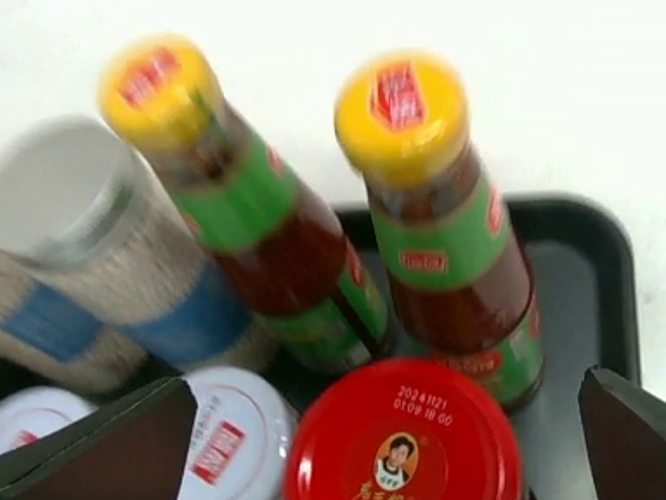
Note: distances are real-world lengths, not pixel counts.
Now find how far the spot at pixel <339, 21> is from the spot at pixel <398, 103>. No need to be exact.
My estimate is 33cm.
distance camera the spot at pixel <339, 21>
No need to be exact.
Estimated at 47cm.
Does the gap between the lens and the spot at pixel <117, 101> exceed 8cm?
Yes
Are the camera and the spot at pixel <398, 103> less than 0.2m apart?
Yes
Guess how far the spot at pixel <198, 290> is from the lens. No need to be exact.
Approximately 29cm.
